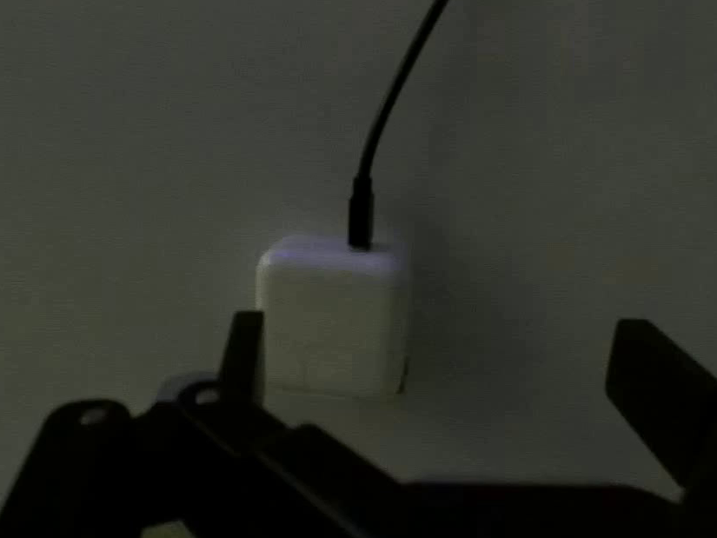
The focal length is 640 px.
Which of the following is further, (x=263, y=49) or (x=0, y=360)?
(x=0, y=360)

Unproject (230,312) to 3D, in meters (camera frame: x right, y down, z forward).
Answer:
(-0.046, 0.016, 0.228)

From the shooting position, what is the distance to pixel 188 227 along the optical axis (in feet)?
0.727

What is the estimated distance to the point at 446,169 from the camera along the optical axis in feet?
0.664

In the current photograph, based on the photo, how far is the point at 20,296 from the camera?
241 mm

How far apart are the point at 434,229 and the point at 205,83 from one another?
3.50 inches

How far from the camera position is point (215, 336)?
23.2 cm

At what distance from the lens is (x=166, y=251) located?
22.6 cm

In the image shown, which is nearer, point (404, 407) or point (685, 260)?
point (685, 260)

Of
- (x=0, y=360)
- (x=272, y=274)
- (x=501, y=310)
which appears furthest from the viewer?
(x=0, y=360)

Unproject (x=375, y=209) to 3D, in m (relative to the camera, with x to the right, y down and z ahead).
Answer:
(0.006, -0.019, 0.209)

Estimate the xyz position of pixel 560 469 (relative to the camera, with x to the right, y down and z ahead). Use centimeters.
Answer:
(7.0, 6.9, 22.4)

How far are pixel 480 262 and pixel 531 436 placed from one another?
0.212ft

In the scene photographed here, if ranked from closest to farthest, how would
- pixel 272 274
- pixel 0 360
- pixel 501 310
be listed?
pixel 272 274, pixel 501 310, pixel 0 360

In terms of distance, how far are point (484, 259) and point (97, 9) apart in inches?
5.94

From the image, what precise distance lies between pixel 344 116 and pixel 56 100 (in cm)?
10.2

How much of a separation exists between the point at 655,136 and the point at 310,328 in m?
0.116

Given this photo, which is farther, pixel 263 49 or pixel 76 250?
pixel 76 250

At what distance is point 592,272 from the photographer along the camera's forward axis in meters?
0.204

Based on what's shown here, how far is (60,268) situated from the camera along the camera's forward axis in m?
0.234

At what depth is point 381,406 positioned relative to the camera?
9.00 inches

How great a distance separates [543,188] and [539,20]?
4.9 centimetres

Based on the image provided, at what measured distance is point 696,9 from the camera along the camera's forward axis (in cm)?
18.0
